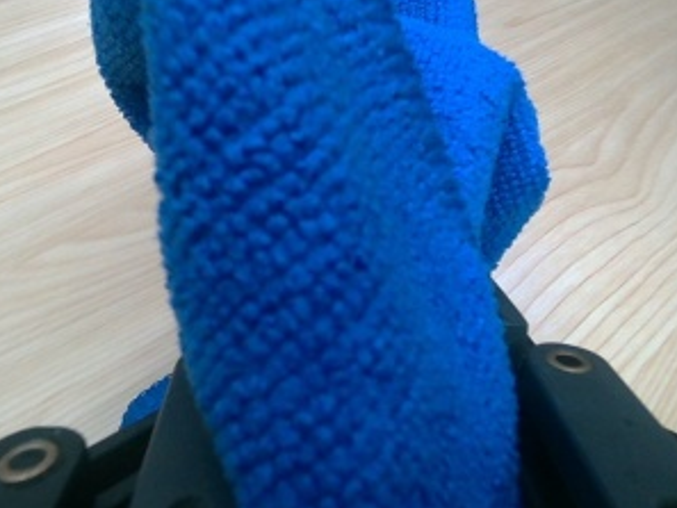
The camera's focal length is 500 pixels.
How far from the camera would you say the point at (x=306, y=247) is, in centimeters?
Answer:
about 5 cm
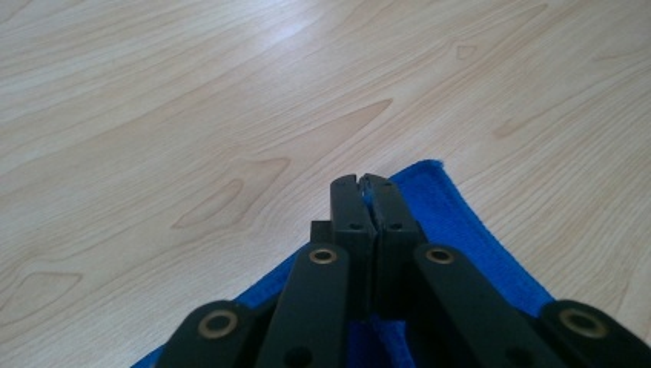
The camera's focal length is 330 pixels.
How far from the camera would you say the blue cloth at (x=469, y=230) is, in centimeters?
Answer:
about 15 cm
